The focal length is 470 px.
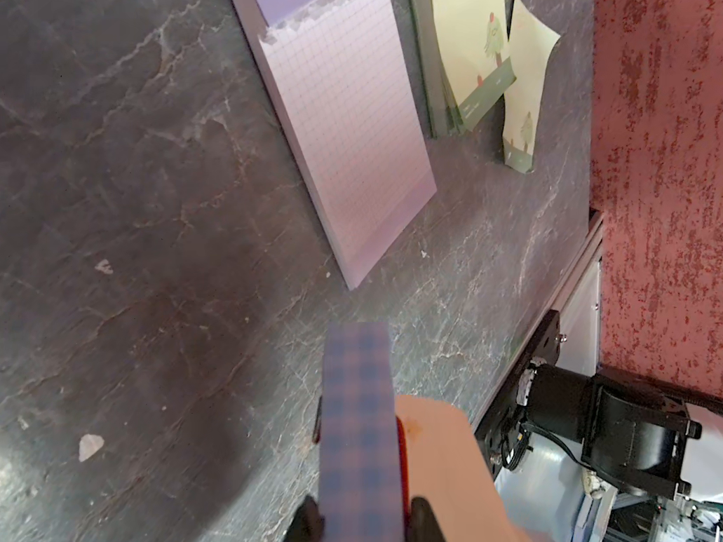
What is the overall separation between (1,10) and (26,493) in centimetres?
13.7

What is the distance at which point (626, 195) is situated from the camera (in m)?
0.659

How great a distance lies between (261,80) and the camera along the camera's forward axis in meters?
0.197

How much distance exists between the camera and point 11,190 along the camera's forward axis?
13.7 centimetres

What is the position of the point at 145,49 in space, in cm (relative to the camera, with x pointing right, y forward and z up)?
(-7.3, 15.9, 7.1)

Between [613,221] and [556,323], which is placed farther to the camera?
[613,221]

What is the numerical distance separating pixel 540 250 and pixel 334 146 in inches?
13.66

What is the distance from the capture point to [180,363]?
190 millimetres

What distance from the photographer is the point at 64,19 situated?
0.139 meters

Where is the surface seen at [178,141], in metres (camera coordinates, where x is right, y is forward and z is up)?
(-0.067, 0.173, 0.045)

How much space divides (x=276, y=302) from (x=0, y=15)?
0.138m

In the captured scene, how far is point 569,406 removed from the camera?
0.449 m

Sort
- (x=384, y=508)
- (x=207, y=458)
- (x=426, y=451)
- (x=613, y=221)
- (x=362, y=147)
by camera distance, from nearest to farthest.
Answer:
(x=384, y=508), (x=426, y=451), (x=207, y=458), (x=362, y=147), (x=613, y=221)

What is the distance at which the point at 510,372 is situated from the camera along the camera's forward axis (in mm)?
490

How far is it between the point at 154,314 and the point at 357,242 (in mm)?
113

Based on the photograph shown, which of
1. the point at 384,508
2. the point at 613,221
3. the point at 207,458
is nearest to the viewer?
the point at 384,508

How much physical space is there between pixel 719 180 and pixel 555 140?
26.0 cm

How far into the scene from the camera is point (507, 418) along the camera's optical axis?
1.545 ft

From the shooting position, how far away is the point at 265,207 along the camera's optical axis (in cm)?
20.9

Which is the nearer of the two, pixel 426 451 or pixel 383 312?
pixel 426 451

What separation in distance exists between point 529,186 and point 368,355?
0.388 m

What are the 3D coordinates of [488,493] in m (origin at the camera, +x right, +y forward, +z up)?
(0.034, 0.127, -0.055)

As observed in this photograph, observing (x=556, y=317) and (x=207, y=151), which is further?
(x=556, y=317)
